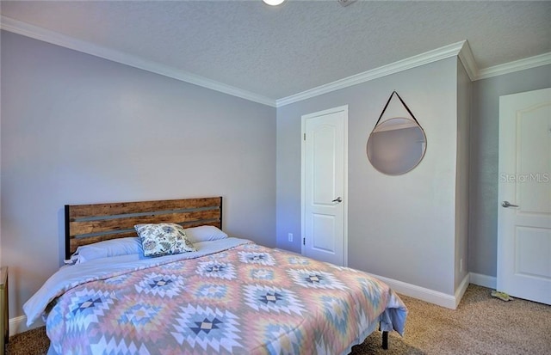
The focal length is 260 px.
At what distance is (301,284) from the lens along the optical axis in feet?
5.42

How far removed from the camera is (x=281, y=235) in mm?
4031

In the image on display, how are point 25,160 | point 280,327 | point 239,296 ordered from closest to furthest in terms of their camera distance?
point 280,327
point 239,296
point 25,160

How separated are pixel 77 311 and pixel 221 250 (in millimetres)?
1196

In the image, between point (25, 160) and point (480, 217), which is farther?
point (480, 217)

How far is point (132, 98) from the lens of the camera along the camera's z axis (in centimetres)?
265

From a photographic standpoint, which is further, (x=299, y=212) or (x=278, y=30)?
(x=299, y=212)

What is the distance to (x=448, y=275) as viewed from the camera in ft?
8.15

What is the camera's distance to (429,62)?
2578mm

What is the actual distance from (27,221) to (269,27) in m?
2.50

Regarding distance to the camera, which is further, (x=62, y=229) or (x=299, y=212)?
(x=299, y=212)

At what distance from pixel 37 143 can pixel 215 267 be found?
1797mm

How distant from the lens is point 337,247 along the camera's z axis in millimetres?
3363

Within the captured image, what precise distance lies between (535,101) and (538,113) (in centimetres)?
13

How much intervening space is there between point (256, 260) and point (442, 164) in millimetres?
1984

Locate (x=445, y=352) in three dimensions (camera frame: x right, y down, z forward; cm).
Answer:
(119, 123, 182)

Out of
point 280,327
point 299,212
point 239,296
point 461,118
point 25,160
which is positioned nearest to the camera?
point 280,327

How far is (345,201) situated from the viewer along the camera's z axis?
3.27 m

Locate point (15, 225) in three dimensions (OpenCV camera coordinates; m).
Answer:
(-2.05, 0.38, 2.05)

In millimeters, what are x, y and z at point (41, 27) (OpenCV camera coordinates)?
(-1882, -1213, 2098)

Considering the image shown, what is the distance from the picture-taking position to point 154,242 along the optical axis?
88.3 inches

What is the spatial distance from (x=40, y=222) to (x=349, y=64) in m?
3.21

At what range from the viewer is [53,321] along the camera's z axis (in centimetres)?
143
